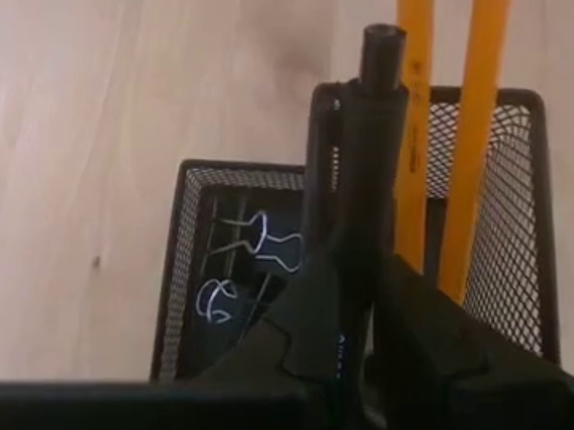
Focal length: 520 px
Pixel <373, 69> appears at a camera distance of 7.5 cm.
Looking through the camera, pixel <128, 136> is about 24.4 cm away.
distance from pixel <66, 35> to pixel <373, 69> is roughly 23.4 cm
